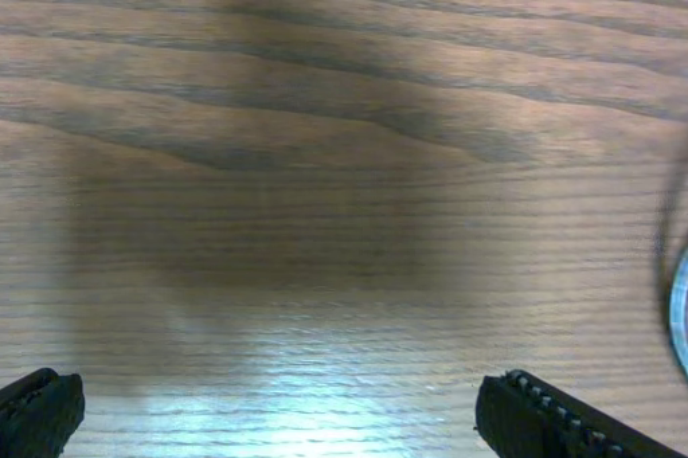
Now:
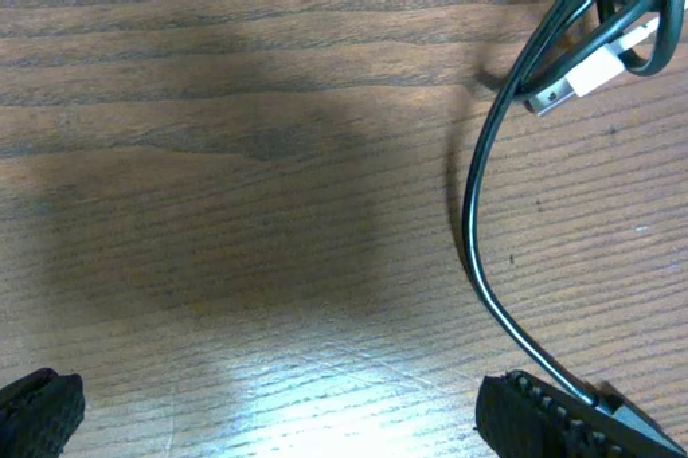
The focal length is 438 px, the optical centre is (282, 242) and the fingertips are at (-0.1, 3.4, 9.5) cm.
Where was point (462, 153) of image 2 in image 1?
[684, 193]
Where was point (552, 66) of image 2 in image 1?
out of view
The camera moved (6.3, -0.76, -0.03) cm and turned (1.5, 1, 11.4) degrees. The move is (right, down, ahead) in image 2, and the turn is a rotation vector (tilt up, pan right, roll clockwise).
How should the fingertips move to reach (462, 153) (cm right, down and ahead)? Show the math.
Same point in image 1: (684, 193)
Lens distortion: small
With the camera's turn undone = (684, 193) rotated by (-1.5, -1, -11.4) degrees = (652, 129)
Shift in x = 652 − 462 = 190 px
Pixels from centre = 652 − 282 = 370 px
Depth = (focal length × move right − pixels from centre × move ahead) ÷ shift = (438 × 6.3 − 370 × (-0.03)) ÷ 190 = (2759.4 − (-11.1)) ÷ 190 = 2770.5 ÷ 190 = 14.6 cm
Right of the camera = (x − centre x) × depth ÷ focal length = (462 − 282) × 14.6 ÷ 438 = 6.0 cm
Down from the camera = (y − centre y) × depth ÷ focal length = (153 − 242) × 14.6 ÷ 438 = -3.0 cm
Offset = (right, down, depth) − fingertips = (6.0, -3.0, 14.6) − (-0.1, 3.4, 9.5) = (6.1, -6.4, 5.1) cm
Between the fingers? no
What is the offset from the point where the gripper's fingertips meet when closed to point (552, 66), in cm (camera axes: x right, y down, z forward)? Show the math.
Same point in image 1: out of view, so can't triangulate
Depth ≈ 13.4 cm
Right of the camera = (x − centre x) × depth ÷ focal length = (552 − 282) × 13.4 ÷ 438 = 8.3 cm
Down from the camera = (y − centre y) × depth ÷ focal length = (66 − 242) × 13.4 ÷ 438 = -5.4 cm
Offset = (right, down, depth) − fingertips = (8.3, -5.4, 13.4) − (-0.1, 3.4, 9.5) = (8.4, -8.8, 3.9) cm
Between the fingers? no
